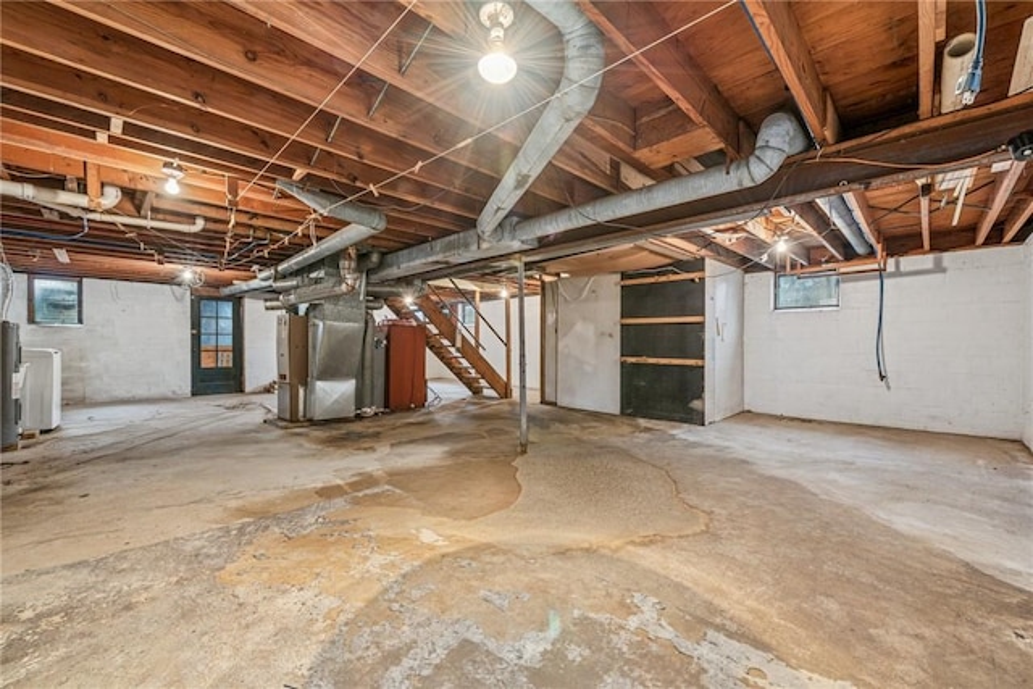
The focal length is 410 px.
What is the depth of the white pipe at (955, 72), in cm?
151.4
